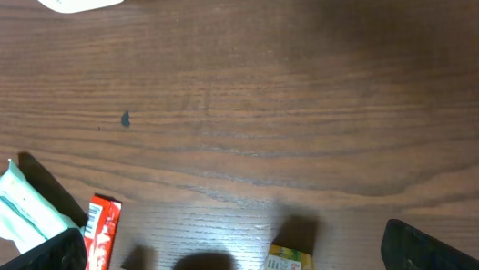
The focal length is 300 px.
Operator: Would the red snack packet at (103, 214) mostly fit inside a crop of the image's right half?
(A) no
(B) yes
Robot: A
Operator: The red snack packet at (103, 214) lands on which side, right or left, if the image is flipped top-to-bottom?
(A) left
(B) right
Robot: A
